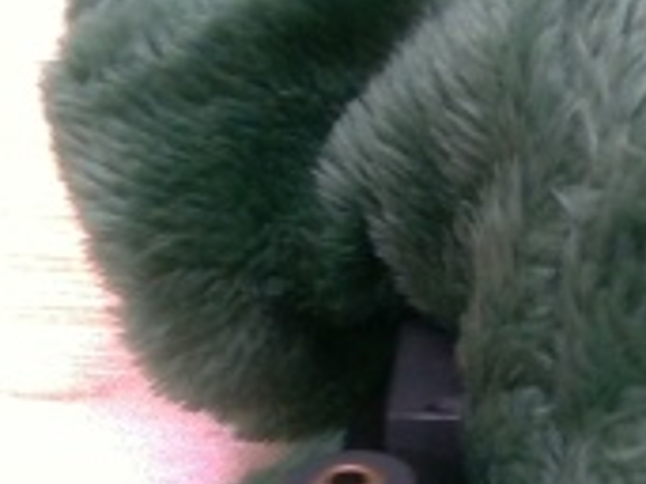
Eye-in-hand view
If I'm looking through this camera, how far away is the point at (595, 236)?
2.6 in.
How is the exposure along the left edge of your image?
It is overexposed, washed out to nearly white with a pinkish tint.
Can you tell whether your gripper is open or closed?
No, I can't tell, because too little of the gripper can be made out.
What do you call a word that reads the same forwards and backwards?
A palindrome
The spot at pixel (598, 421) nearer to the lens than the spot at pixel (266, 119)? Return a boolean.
True
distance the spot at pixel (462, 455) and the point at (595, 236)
0.9 in.
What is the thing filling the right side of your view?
Something green and furry
